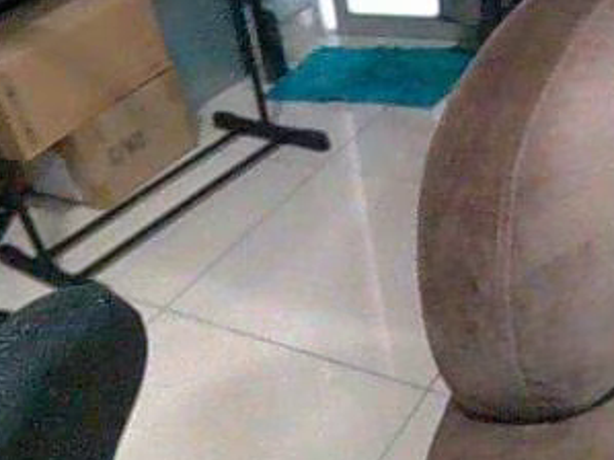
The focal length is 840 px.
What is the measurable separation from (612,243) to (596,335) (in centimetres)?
7.1

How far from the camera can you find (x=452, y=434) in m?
0.694

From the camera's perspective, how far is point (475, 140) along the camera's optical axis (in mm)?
614

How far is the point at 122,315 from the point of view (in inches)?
3.86

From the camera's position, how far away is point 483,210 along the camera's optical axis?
59.6 centimetres

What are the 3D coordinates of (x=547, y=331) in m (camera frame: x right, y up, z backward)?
(0.177, -0.074, -0.607)

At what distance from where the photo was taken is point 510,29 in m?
0.669

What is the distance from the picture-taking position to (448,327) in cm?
62.1

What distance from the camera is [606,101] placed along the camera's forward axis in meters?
0.613

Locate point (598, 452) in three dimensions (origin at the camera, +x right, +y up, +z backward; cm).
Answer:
(22.2, -16.8, -62.1)

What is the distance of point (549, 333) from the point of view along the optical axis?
0.606 metres

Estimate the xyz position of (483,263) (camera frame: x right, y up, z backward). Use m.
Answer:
(0.126, -0.024, -0.594)

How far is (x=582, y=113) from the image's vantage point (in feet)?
1.991
